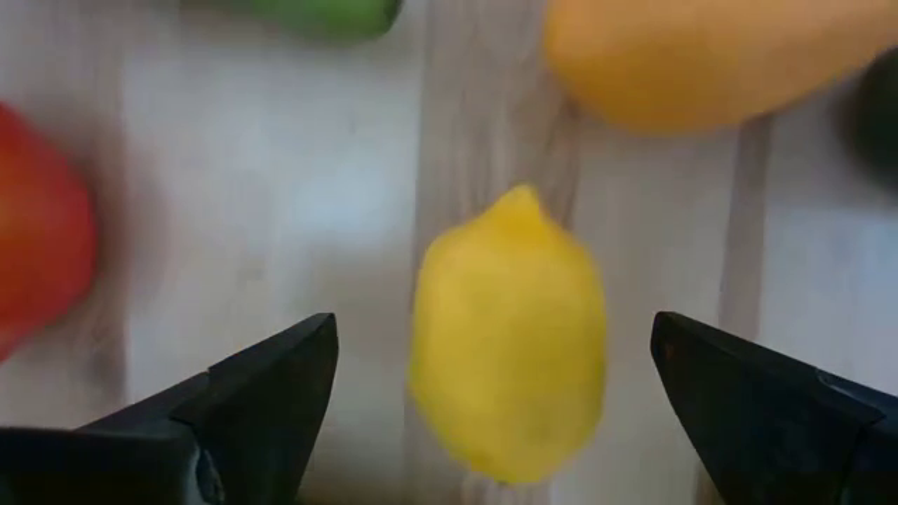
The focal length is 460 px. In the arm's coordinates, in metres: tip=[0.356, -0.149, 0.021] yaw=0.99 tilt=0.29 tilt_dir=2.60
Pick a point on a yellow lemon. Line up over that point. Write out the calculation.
Yellow lemon: at (508, 337)
Where the gripper would land: (495, 336)
Offset right in the picture ≈ 0.003 m
Offset up in the picture ≈ 0.001 m
Picture right, in the arm's axes = (cos(yaw), sin(yaw)) = (cos(0.99), sin(0.99)) = (0.549, 0.836)
Picture up, in the arm's axes = (-sin(yaw), cos(yaw)) = (-0.836, 0.549)
Move = offset right × picture right + offset up × picture up = 0.003 × (0.549, 0.836) + 0.001 × (-0.836, 0.549) = (0.001, 0.003) m
New position = tip + move = (0.356, -0.149) + (0.001, 0.003) = (0.357, -0.146) m
Length of the move = √(0.001² + 0.003²) = 0.003 m
Lined up to begin with (within 0.02 m)? 0.003 < 0.02, so yes
